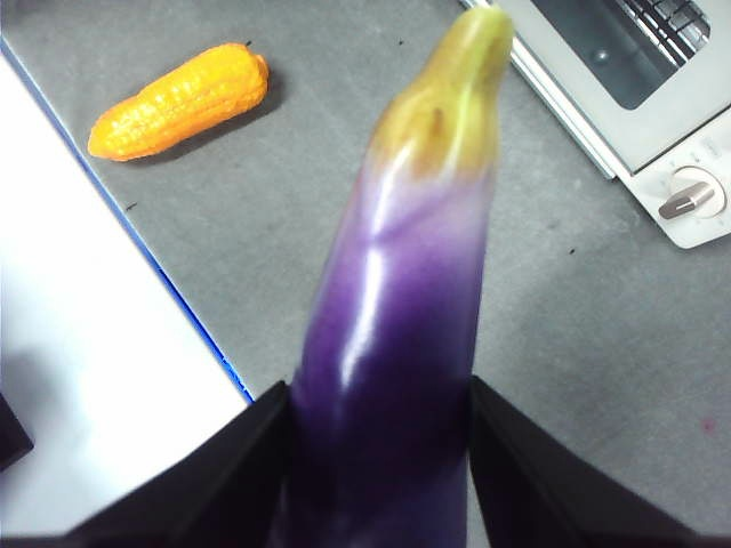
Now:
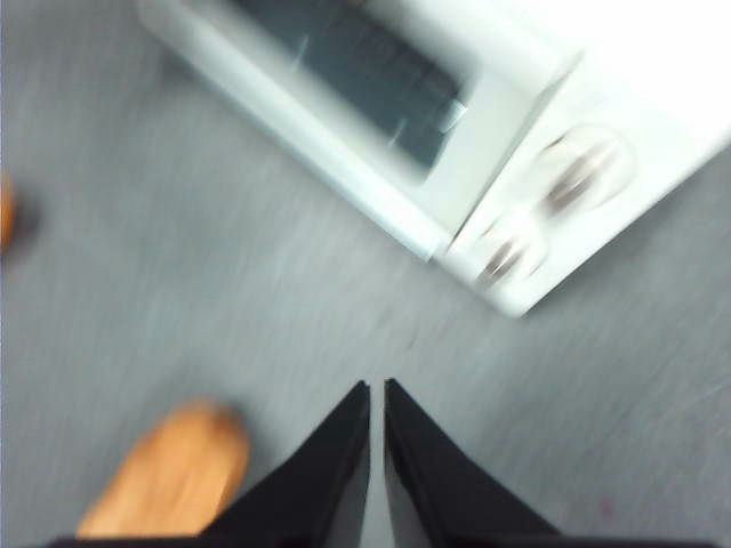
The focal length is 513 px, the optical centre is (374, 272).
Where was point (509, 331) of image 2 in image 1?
[667, 260]
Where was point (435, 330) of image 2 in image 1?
[598, 243]
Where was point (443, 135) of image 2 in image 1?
[675, 69]
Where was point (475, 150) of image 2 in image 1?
[704, 90]
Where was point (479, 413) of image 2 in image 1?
[618, 322]
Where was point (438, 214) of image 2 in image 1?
[637, 138]
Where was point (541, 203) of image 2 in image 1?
out of view
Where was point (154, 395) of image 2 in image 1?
hidden
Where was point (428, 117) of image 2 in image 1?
[666, 48]
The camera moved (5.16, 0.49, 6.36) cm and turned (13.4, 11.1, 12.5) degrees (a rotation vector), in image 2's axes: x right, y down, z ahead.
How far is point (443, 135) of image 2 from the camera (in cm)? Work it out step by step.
Same point in image 1: (675, 69)
Lens distortion: small
Corrected for the turn = (675, 69) rotated by (-13.4, -11.1, -12.5) degrees = (509, 167)
Parallax in x = 509 - 443 = 66 px
Pixels from centre = 509 - 374 = 135 px
Depth = (focal length × move right - pixels from centre × move ahead) / parallax = (513 × 5.16 - 135 × 6.36) / 66 = (2647.08 - 858.6) / 66 = 1788.48 / 66 = 27.1 cm
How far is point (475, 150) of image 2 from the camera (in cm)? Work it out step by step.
Same point in image 1: (704, 90)
Lens distortion: small
Corrected for the turn = (704, 90) rotated by (-13.4, -11.1, -12.5) degrees = (536, 180)
Parallax in x = 536 - 475 = 61 px
Pixels from centre = 536 - 374 = 162 px
Depth = (focal length × move right - pixels from centre × move ahead) / parallax = (513 × 5.16 - 162 × 6.36) / 61 = (2647.08 - 1030.32) / 61 = 1616.76 / 61 = 26.5 cm
